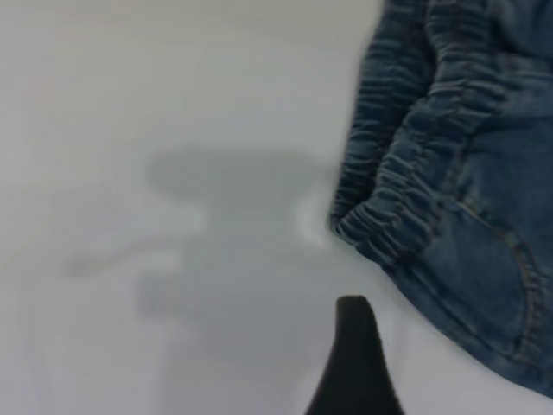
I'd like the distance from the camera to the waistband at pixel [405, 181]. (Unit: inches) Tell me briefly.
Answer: The distance from the camera to the waistband at pixel [405, 181] is 10.6 in.
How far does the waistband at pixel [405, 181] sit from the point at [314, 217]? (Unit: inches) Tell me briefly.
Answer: The estimated distance from the waistband at pixel [405, 181] to the point at [314, 217] is 2.1 in.
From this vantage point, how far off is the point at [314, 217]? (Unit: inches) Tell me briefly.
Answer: The camera is separated from the point at [314, 217] by 11.4 in.
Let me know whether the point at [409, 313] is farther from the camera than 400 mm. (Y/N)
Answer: N.
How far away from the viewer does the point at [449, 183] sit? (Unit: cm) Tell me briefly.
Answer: Looking through the camera, the point at [449, 183] is about 27.2 cm away.
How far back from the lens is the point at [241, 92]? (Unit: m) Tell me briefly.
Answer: The estimated depth of the point at [241, 92] from the camera is 0.285 m.
